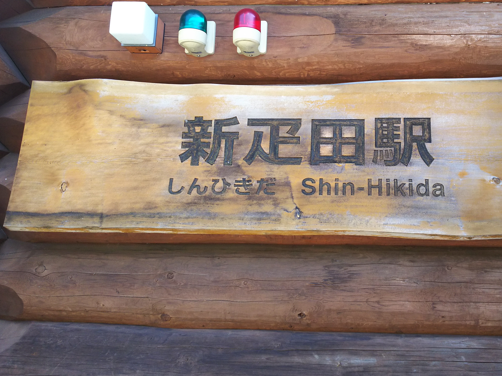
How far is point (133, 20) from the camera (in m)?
1.777
